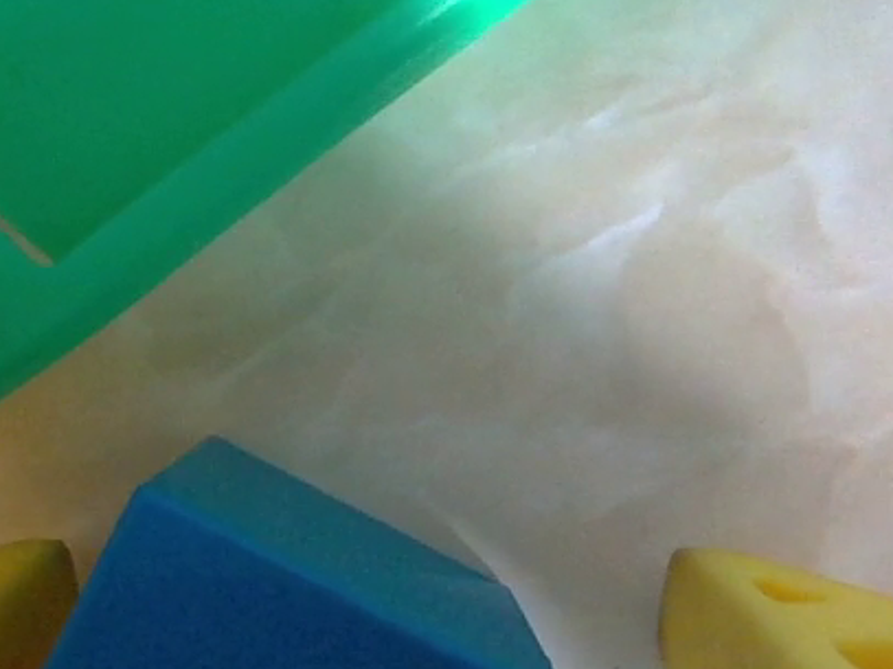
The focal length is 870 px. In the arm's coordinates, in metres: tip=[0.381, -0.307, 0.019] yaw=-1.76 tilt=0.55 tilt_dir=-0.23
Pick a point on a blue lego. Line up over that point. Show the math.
Blue lego: pixel (262, 641)
Where the gripper would land: (370, 589)
Gap right in the picture: about -0.009 m
Gap up in the picture: about 0.002 m
Picture right, in the arm's axes = (cos(yaw), sin(yaw)) = (cos(-1.76), sin(-1.76)) = (-0.188, -0.982)
Picture up, in the arm's axes = (-sin(yaw), cos(yaw)) = (0.982, -0.188)
Move = gap right * picture right + gap up * picture up = -0.009 * (-0.188, -0.982) + 0.002 * (0.982, -0.188) = (0.004, 0.008) m
Target = tip + move = (0.381, -0.307) + (0.004, 0.008) = (0.385, -0.299) m
Length of the move = sqrt(0.004^2 + 0.008^2) = 0.009 m
Lined up before moving (within 0.02 m)? 0.009 < 0.02, so yes
